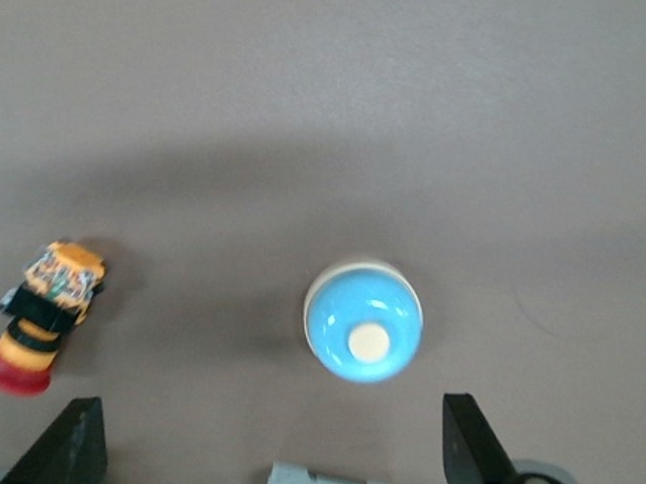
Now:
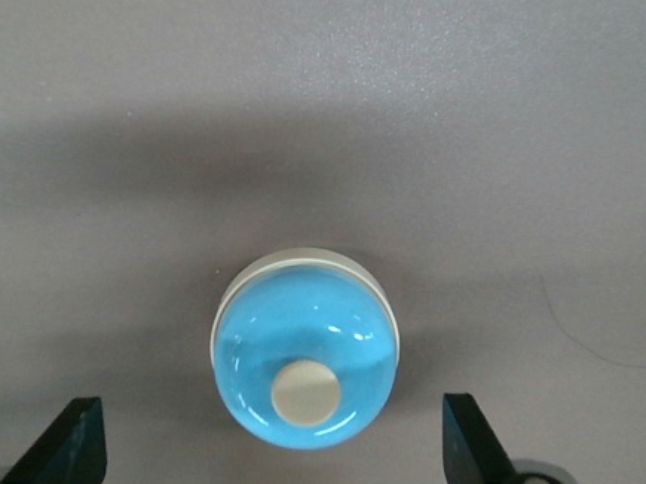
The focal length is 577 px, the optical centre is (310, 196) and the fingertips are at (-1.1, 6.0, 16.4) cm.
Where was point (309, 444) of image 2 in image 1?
[368, 379]
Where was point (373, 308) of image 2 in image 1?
[407, 295]
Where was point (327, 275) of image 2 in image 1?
[379, 274]
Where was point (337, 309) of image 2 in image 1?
[386, 295]
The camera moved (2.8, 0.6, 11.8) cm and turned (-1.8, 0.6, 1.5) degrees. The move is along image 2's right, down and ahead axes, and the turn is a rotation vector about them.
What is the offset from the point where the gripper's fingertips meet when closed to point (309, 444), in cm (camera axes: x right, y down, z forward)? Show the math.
Same point in image 1: (368, 379)
Lens distortion: small
With the camera's turn undone = (368, 379) rotated by (1.8, -0.6, -1.5) degrees = (366, 358)
Disparity in y = 358 - 444 = -86 px
Pixels from centre = 358 - 196 = 162 px
Depth = (focal length · move down - pixels from centre · move ahead) / disparity = (577 · 0.6 - 162 · 11.8) / (-86) = (346.2 - 1911.6) / (-86) = -1565.4 / (-86) = 18.2 cm
Right of the camera = (x - centre x) · depth / focal length = (309 - 310) · 18.2 / 577 = 0.0 cm
Down from the camera = (y - centre y) · depth / focal length = (444 - 196) · 18.2 / 577 = 7.8 cm
From the fingertips = (right, down, depth) - fingertips = (0.0, 7.8, 18.2) - (-1.1, 6.0, 16.4) = (1.1, 1.8, 1.8) cm
Between the fingers? no
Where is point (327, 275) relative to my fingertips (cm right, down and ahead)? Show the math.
Same point in image 1: (379, 274)
Lens distortion: small
With the camera's turn undone = (379, 274) rotated by (1.8, -0.6, -1.5) degrees = (374, 254)
Disparity in x = 374 - 327 = 47 px
Pixels from centre = 374 - 310 = 64 px
Depth = (focal length · move right - pixels from centre · move ahead) / disparity = (577 · 2.8 - 64 · 11.8) / 47 = (1615.6 - 755.2) / 47 = 860.4 / 47 = 18.3 cm
Right of the camera = (x - centre x) · depth / focal length = (327 - 310) · 18.3 / 577 = 0.5 cm
Down from the camera = (y - centre y) · depth / focal length = (275 - 196) · 18.3 / 577 = 2.5 cm
From the fingertips = (right, down, depth) - fingertips = (0.5, 2.5, 18.3) - (-1.1, 6.0, 16.4) = (1.6, -3.5, 1.9) cm
Between the fingers? no
